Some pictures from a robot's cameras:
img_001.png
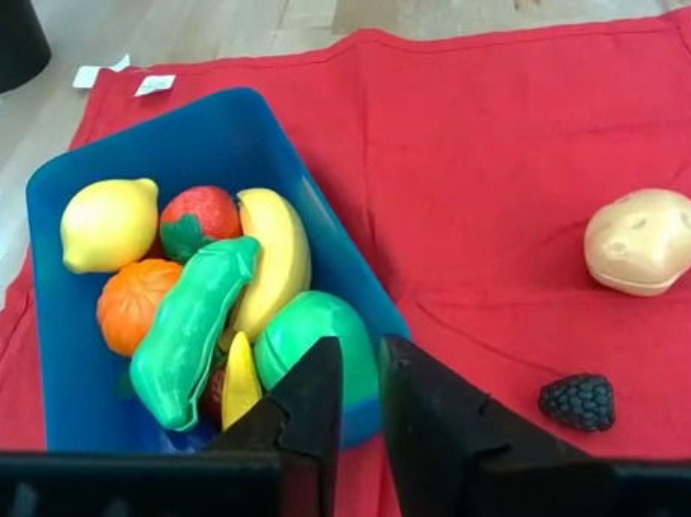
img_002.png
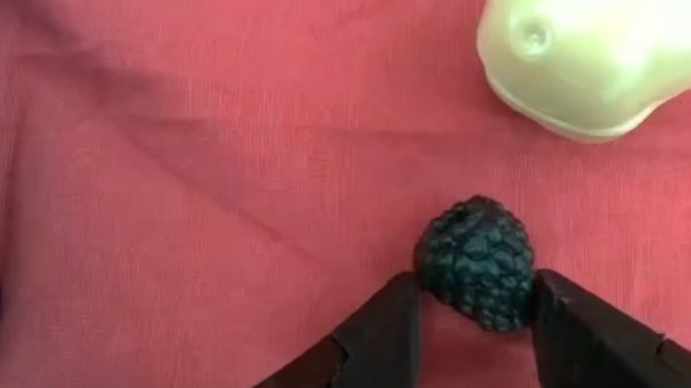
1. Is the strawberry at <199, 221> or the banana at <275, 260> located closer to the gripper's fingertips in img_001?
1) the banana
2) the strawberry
1) the banana
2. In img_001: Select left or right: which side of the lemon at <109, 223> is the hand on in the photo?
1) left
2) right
2) right
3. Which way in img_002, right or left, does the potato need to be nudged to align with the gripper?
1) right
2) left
2) left
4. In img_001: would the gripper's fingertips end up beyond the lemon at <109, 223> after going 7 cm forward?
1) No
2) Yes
1) No
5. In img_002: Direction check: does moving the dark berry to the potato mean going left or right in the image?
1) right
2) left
1) right
